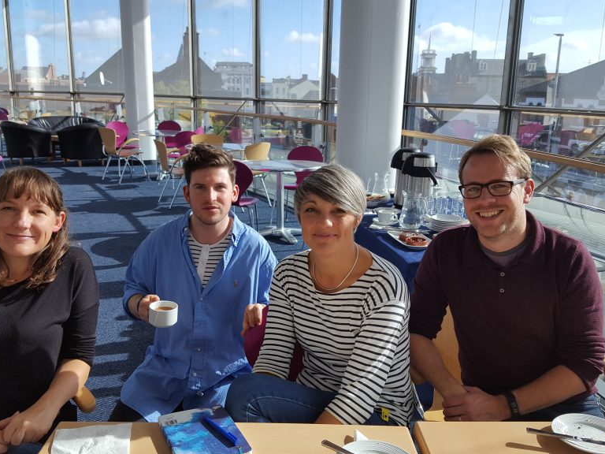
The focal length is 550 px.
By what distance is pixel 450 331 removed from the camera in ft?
6.61

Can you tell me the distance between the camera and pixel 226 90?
11.0 meters

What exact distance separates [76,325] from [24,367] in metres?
0.18

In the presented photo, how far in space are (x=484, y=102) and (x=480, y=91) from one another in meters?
0.18

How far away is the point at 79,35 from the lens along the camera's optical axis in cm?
1359

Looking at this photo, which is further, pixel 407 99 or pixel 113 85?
pixel 113 85

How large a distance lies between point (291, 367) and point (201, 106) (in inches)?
416

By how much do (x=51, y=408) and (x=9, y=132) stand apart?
10.3 meters

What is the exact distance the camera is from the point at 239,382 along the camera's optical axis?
159 centimetres

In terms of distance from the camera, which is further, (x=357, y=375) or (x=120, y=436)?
(x=357, y=375)

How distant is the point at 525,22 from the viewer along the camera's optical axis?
6.69 meters

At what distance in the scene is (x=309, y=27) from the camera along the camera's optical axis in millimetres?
9290

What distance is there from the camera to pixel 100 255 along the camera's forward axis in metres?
5.12

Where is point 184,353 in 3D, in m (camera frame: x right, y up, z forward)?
(-0.42, -0.45, 1.96)

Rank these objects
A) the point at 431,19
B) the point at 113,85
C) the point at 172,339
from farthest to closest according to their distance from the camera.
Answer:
the point at 113,85 > the point at 431,19 > the point at 172,339

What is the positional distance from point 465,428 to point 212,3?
11219 millimetres

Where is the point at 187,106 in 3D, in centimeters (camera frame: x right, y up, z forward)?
(-251, 262, 1183)

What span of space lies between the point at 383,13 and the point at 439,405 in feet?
12.1

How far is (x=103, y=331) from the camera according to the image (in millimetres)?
3467

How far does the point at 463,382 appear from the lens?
1952mm

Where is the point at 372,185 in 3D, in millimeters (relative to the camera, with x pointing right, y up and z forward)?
(600, 357, 4765)

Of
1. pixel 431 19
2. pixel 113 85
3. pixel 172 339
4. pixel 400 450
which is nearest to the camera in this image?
pixel 400 450
